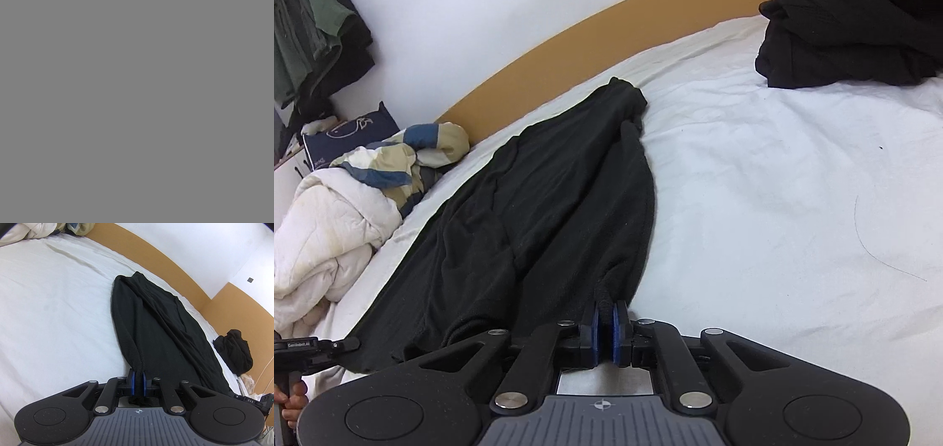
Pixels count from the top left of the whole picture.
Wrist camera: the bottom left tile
Q1. The tan headboard at 154,256 and the spot at pixel 210,260: distance?
A. 1188 millimeters
B. 2269 millimeters
C. 4335 millimeters
D. 622 millimeters
A1. D.

Q2. how far is it the black garment at 154,329 to the white bed sheet at 51,309
A. 218 millimeters
B. 117 millimeters
A2. A.

Q3. the depth at the tan headboard at 154,256?
A. 4536 millimeters
B. 938 millimeters
C. 9973 millimeters
D. 2063 millimeters
A3. B.

Q4. Which is nearer in depth, the black garment at 154,329 or the white bed sheet at 51,309?
A. the black garment
B. the white bed sheet
A4. B.

Q5. how far away is the spot at pixel 210,309 from the camera in this shot
A. 1294 millimeters
B. 805 millimeters
A5. A.

Q6. As seen in the photo, which lies farther from the camera: the spot at pixel 215,284 or the spot at pixel 203,246?
A. the spot at pixel 203,246
B. the spot at pixel 215,284
A6. B.

Q7. Please compute the straight-line distance between the spot at pixel 215,284 and the spot at pixel 159,309.
A. 10460 millimeters
B. 2576 millimeters
C. 1278 millimeters
D. 5191 millimeters
A7. C.

Q8. Quick check: how far is the spot at pixel 202,344 from the spot at pixel 210,309?
A. 106 millimeters
B. 503 millimeters
C. 1098 millimeters
D. 230 millimeters
A8. C.

